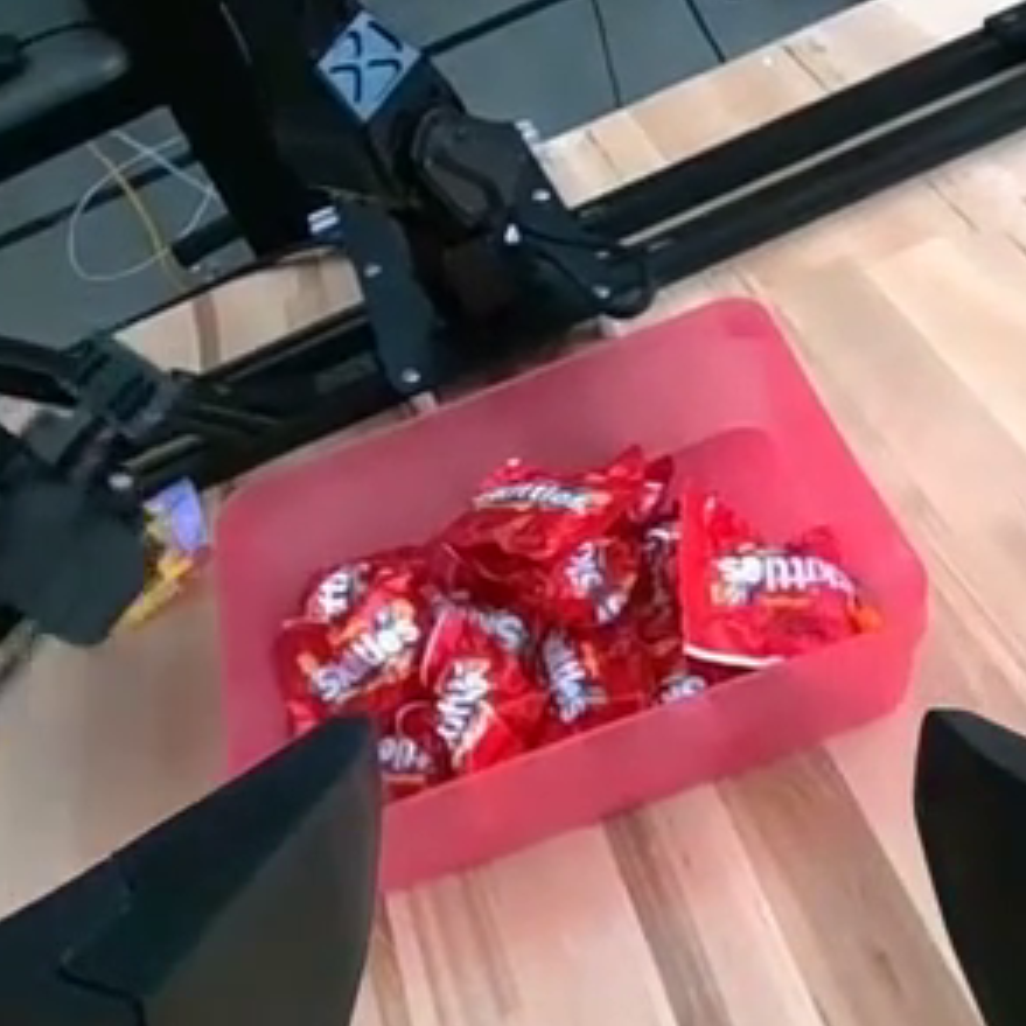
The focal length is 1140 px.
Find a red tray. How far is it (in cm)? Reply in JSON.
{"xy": [695, 390], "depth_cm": 51.1}
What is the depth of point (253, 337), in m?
0.692
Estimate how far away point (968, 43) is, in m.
0.641
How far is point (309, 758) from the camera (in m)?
0.092
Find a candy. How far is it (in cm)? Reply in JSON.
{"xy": [772, 597], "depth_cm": 43.0}
